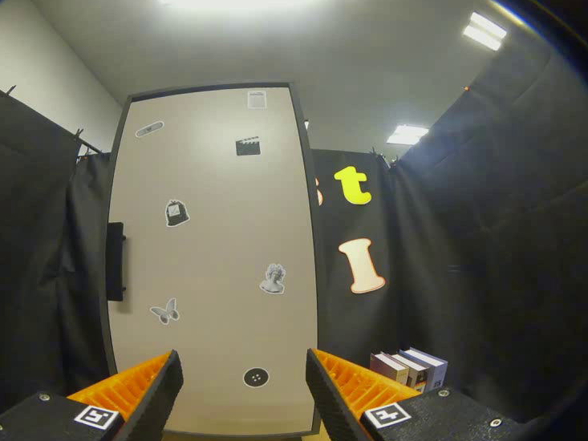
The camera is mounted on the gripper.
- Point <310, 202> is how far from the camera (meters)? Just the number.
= 0.447
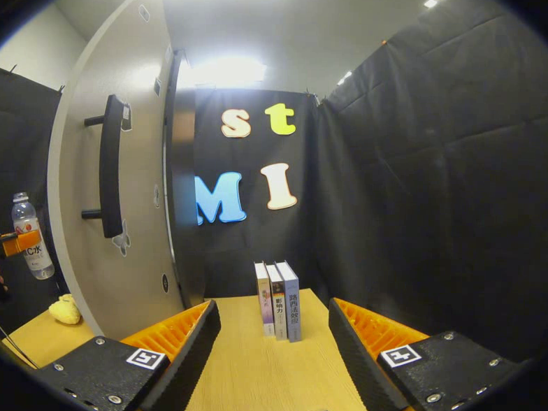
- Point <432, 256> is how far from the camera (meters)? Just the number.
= 0.489
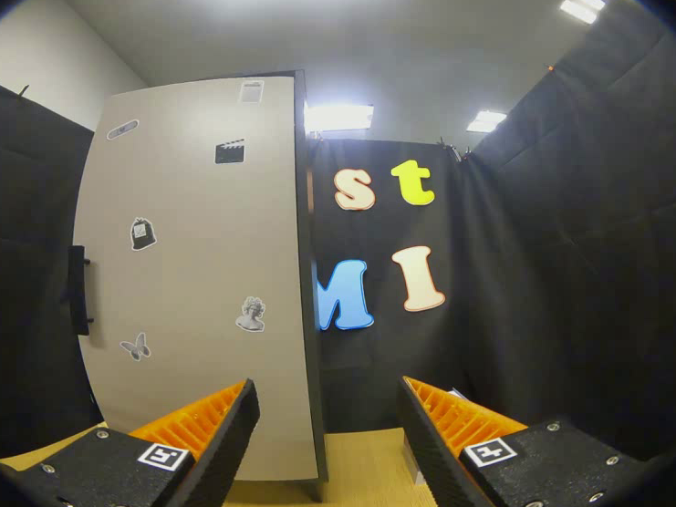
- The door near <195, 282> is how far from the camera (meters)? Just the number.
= 0.319
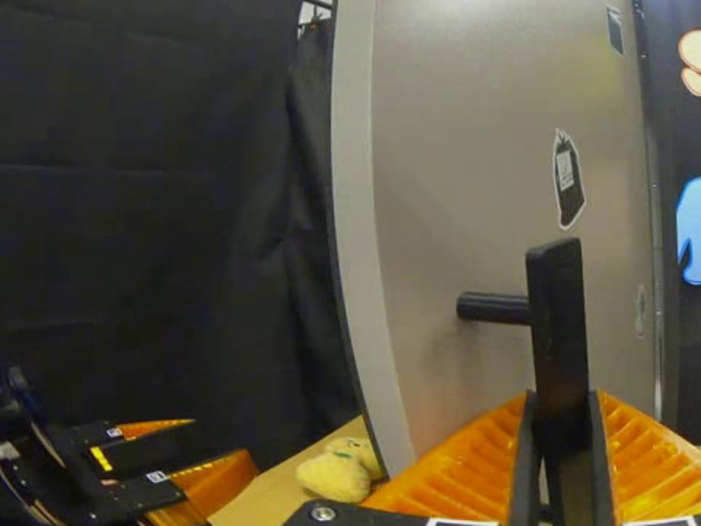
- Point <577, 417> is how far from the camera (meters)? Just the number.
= 0.117
